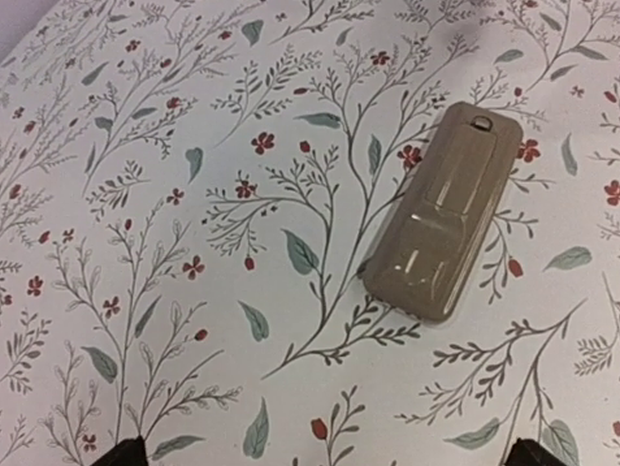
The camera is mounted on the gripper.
- Where along the depth axis is point (144, 129), counting from the camera? (Unit: millimetres)
= 320
- Where along the depth axis is point (519, 436), counting from the camera? (Unit: millimetres)
= 185
- Where along the depth axis is point (237, 290), counting from the camera? (Unit: millimetres)
= 248
- Where along the depth axis is point (446, 298), counting from the camera? (Unit: millimetres)
= 203
- Where along the depth axis is point (373, 274), counting from the camera? (Unit: millimetres)
= 217
- Where along the depth axis is point (382, 202), counting from the camera? (Unit: millimetres)
= 252
- Depth reading at point (529, 11)? (Unit: millimetres)
= 296
